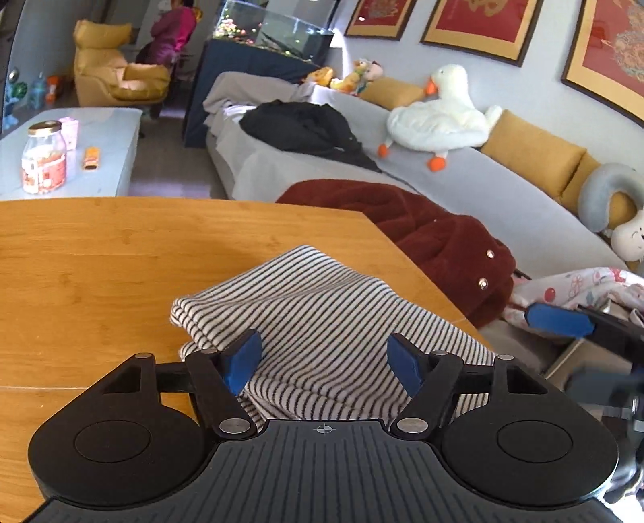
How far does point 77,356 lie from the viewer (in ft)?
0.466

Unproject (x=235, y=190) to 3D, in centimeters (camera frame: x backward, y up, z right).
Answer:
(-108.1, 28.4, -33.0)

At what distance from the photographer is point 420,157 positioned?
111.0 centimetres

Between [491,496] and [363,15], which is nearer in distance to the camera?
[491,496]

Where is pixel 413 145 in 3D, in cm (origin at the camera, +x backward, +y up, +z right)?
(-108.8, 47.7, 35.9)

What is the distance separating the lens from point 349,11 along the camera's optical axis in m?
1.771

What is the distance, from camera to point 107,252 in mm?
226

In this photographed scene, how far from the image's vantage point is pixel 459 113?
106.3 cm

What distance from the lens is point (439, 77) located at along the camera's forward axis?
1139 mm

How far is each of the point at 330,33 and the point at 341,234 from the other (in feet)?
7.735

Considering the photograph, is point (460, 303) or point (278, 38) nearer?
point (460, 303)

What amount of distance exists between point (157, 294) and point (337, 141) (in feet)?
3.357

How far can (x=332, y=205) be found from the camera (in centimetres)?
65.1

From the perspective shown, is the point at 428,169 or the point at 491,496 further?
the point at 428,169

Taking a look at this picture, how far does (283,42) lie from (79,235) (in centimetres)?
238.7

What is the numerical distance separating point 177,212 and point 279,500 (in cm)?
34.0

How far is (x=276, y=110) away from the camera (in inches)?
43.64
